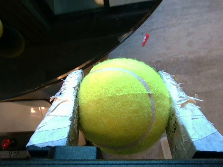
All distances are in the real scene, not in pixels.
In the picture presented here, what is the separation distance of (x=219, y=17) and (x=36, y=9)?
2.614 feet

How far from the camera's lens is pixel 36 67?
264 mm

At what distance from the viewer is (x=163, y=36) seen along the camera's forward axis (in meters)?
0.709

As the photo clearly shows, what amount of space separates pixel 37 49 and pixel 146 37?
560 mm

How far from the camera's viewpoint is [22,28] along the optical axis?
281 millimetres

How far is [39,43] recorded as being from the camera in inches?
10.73

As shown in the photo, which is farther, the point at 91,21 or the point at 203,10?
the point at 203,10

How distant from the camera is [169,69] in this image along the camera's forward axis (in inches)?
26.83

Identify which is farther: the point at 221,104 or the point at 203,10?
the point at 203,10

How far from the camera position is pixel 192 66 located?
2.217 ft

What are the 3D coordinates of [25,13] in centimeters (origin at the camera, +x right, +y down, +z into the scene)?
(-16.8, -13.8, 28.6)

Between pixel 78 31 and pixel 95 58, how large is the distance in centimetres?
6.1

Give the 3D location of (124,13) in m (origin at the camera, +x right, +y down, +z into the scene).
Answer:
(0.024, -0.127, 0.272)

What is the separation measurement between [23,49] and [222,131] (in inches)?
29.99

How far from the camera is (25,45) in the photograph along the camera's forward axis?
0.274m

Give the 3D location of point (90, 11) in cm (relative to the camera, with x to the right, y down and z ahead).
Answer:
(-4.0, -13.6, 27.8)

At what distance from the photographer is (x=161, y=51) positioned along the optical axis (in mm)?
697

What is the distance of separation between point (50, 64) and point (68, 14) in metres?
0.102

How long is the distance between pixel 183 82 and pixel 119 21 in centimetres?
51.2

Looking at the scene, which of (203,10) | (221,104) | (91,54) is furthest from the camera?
(203,10)

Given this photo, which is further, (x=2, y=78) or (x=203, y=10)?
(x=203, y=10)

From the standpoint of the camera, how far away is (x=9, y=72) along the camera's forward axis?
0.869 feet

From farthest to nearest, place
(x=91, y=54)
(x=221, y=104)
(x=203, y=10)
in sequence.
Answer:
(x=203, y=10) > (x=221, y=104) > (x=91, y=54)
